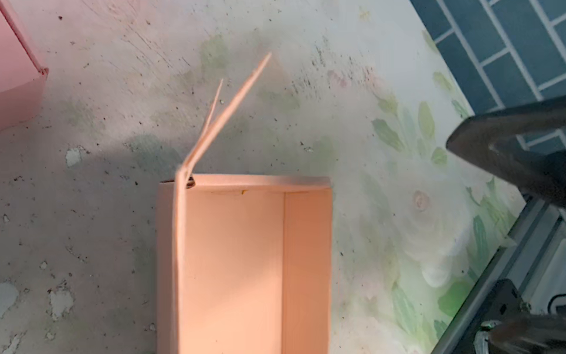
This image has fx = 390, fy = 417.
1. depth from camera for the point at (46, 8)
About 10.9 inches.
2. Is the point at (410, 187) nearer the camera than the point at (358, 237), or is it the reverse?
Going with the point at (358, 237).
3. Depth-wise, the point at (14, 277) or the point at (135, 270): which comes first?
The point at (14, 277) is the nearer one.
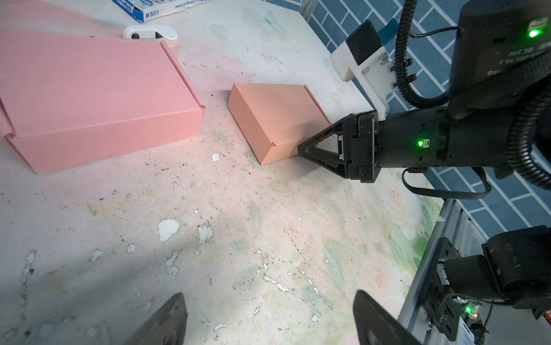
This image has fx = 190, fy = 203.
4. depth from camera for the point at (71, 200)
About 6.6 inches.
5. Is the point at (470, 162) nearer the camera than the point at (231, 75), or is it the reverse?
Going with the point at (470, 162).
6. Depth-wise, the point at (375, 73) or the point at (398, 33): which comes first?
The point at (398, 33) is the nearer one.
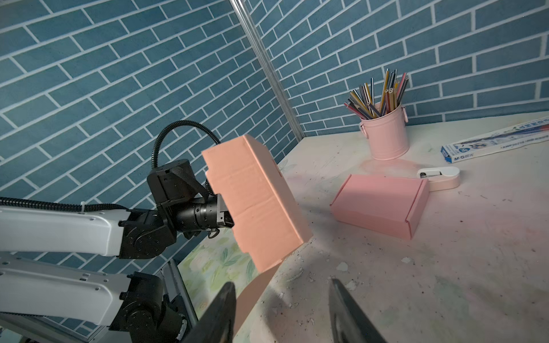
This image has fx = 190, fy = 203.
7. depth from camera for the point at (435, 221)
About 13.0 inches.
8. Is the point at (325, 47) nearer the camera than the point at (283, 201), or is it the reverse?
Going with the point at (283, 201).
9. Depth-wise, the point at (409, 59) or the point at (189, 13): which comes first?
The point at (409, 59) is the nearer one.
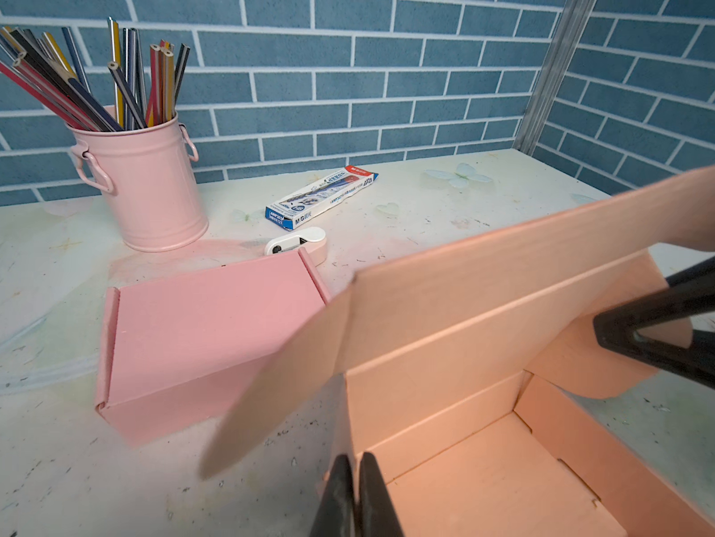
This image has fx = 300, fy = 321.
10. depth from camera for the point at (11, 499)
About 6.3 inches.
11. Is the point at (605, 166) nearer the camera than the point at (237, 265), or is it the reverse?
Going with the point at (237, 265).
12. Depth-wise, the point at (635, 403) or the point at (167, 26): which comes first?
The point at (635, 403) is the nearer one.
